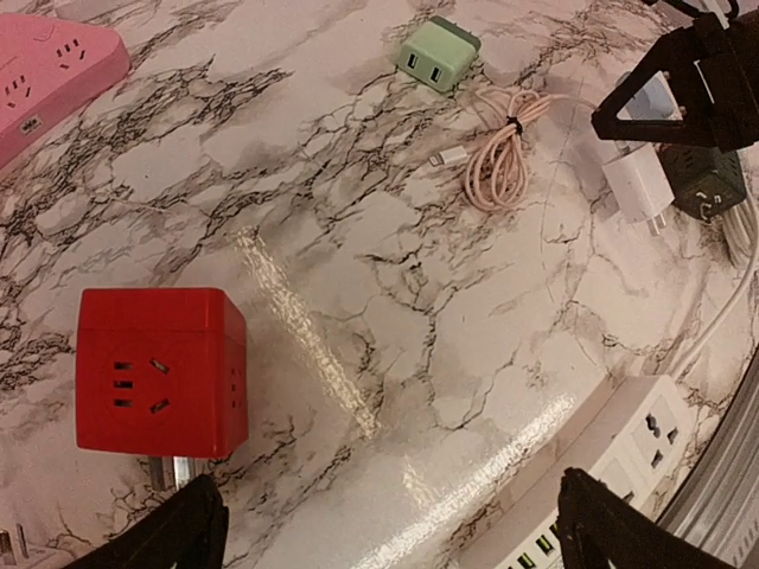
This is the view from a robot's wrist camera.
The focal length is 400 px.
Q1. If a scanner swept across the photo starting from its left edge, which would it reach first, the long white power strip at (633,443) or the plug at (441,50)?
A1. The plug

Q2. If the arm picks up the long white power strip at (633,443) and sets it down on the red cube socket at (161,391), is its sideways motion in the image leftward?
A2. Yes

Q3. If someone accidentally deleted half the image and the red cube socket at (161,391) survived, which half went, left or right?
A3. Right

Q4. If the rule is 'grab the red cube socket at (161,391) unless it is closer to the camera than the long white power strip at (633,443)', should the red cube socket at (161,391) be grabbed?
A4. No

